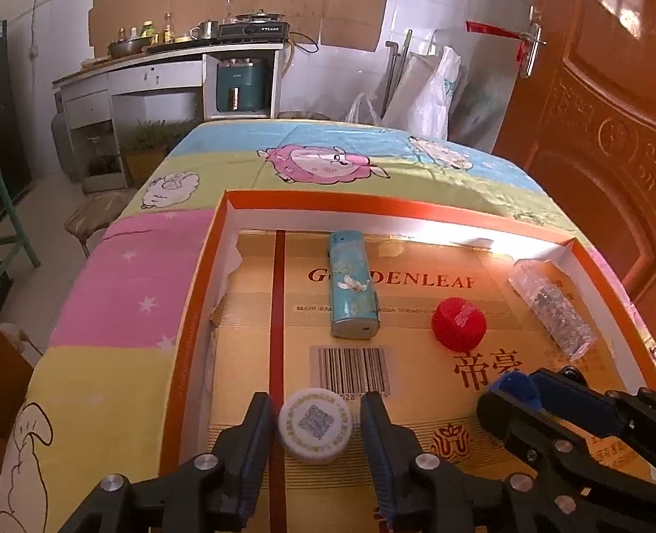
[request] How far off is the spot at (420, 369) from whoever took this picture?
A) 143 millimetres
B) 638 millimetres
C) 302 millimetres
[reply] A)
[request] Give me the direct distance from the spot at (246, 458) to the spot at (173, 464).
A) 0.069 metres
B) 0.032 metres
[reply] B)
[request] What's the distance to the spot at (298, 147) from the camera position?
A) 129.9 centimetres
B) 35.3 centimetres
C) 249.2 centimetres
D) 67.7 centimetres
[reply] B)
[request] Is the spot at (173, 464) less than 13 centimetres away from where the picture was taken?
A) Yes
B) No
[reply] A)
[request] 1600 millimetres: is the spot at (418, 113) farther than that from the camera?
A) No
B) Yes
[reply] A)
